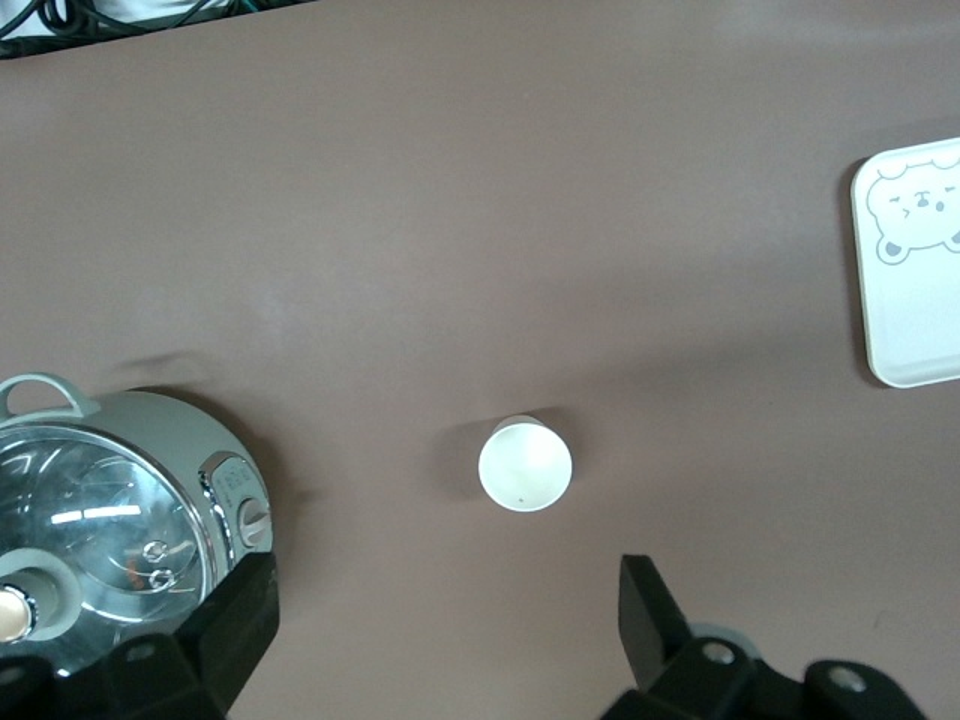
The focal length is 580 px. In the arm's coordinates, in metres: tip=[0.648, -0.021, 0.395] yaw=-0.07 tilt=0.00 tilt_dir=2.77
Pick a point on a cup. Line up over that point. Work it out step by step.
Cup: at (525, 465)
Going straight down, the gripper lands at: (476, 395)
Gap right in the picture ≈ 0.042 m
Gap up in the picture ≈ -0.049 m
Picture right, in the arm's axes = (cos(yaw), sin(yaw)) = (cos(-0.07), sin(-0.07)) = (0.998, -0.070)
Picture up, in the arm's axes = (-sin(yaw), cos(yaw)) = (0.070, 0.998)
Move = gap right · picture right + gap up · picture up = 0.042 · (0.998, -0.070) + (-0.049) · (0.070, 0.998) = (0.038, -0.052) m
New position = tip + move = (0.648, -0.021) + (0.038, -0.052) = (0.686, -0.073) m
Length of the move = √(0.038² + (-0.052)²) = 0.064 m
Lined up to begin with (within 0.02 m)? 0.064 ≥ 0.02, so no
